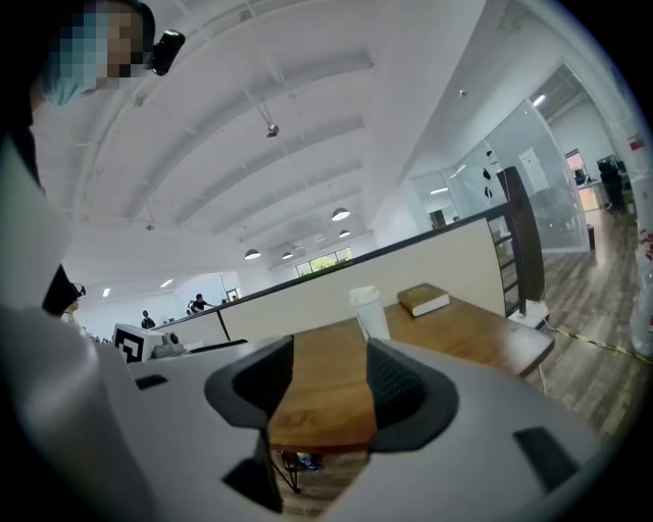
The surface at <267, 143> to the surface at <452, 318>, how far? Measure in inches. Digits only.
138.3
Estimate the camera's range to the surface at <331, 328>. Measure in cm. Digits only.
71.2
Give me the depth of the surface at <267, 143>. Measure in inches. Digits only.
94.1
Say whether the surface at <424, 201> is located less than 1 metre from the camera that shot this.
No
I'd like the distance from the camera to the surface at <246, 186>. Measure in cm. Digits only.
324.3
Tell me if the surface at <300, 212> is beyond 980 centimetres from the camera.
No
